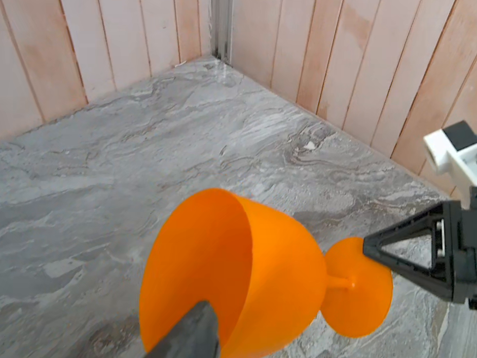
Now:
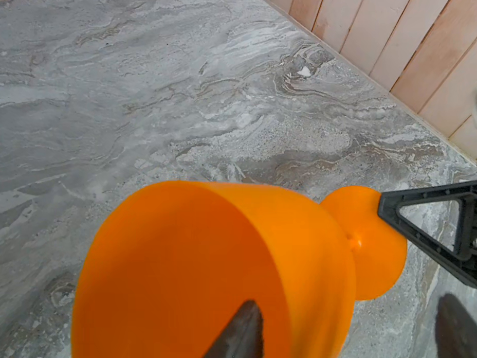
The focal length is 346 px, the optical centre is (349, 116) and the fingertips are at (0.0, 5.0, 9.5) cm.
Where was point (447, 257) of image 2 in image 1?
[421, 271]
